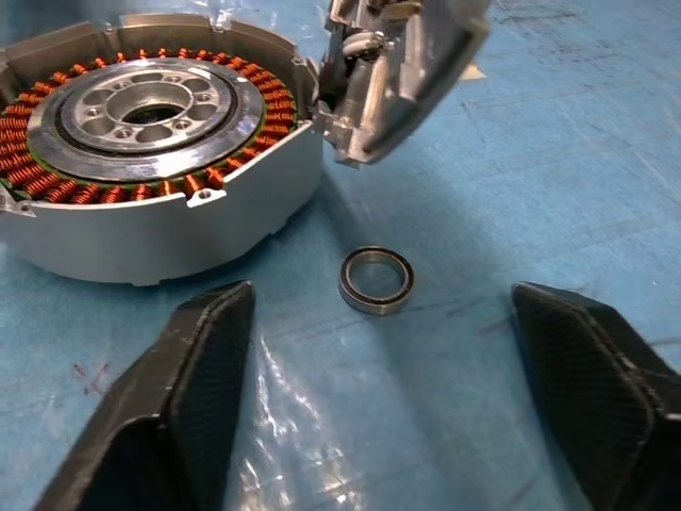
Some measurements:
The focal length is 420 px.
**Find the distance between the point at x=450, y=240 and the camera. (in inches) No need to be exact.**
5 in

**For this image, determine the depth of the point at x=568, y=194. (in inches) No need to be exact.**
6 in

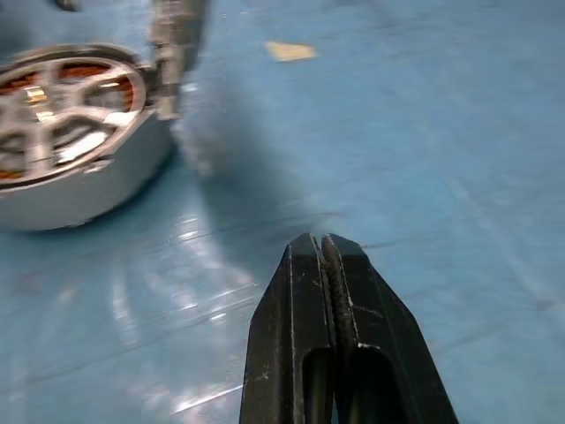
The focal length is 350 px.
**Find the distance between the point at x=101, y=122 and the camera. (in inches) No need to be exact.**
6 in

**For this image, determine the depth of the point at x=265, y=244. (in inches) No need to be exact.**
6 in

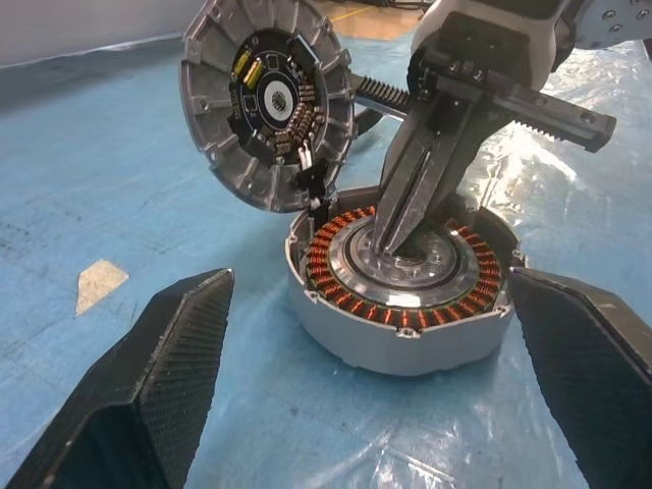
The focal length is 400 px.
**Find the distance between the point at x=97, y=336 and the camera. (in inches) No need to be exact.**
7 in

**For this image, determine the depth of the point at x=215, y=239. (in inches) No need to be exact.**
9 in

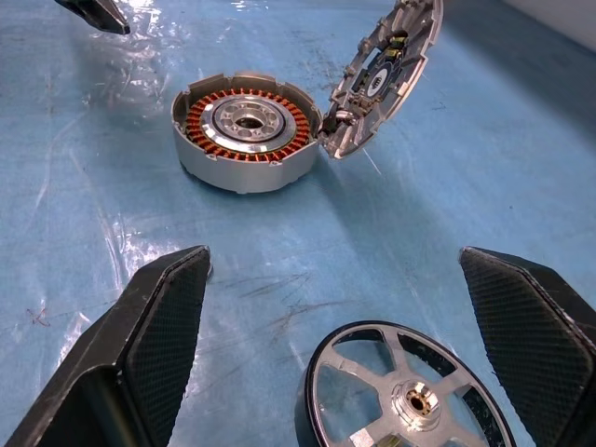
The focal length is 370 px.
**Find the distance between the point at x=29, y=226 and the camera. (in inches) No need to be exact.**
8 in

**For this image, determine the depth of the point at x=149, y=143. (in inches) No need to be exact.**
10 in

